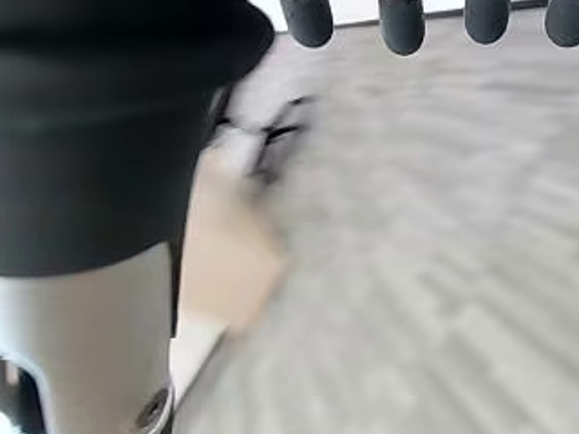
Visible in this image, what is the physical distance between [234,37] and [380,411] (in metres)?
1.373

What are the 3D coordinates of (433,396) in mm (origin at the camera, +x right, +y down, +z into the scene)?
(305, 377, 1209)

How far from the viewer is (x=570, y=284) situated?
1007 millimetres

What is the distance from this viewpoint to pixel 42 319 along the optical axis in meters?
0.073

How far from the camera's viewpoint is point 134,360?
8.2 centimetres

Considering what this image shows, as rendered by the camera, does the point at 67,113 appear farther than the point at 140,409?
No

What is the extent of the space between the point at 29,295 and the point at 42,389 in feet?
0.052

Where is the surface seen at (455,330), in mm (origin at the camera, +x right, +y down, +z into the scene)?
(362, 247, 1234)

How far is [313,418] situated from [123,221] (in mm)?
1573

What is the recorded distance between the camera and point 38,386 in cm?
8.0

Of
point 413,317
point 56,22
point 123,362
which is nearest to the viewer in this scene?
point 56,22

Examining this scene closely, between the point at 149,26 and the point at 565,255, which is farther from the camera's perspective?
the point at 565,255

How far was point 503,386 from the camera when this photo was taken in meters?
1.055

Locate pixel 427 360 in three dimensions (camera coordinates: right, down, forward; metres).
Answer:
(0.308, 0.317, 1.267)

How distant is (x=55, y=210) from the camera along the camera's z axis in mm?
65

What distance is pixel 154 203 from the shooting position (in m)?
0.069

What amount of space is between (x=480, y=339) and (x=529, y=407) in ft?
0.634

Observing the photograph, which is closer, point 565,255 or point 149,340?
point 149,340

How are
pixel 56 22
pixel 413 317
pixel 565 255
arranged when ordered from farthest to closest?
pixel 413 317 > pixel 565 255 > pixel 56 22

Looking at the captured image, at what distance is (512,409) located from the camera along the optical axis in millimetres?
1011

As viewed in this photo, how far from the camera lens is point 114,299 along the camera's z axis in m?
0.074

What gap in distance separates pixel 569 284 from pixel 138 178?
109.4 centimetres
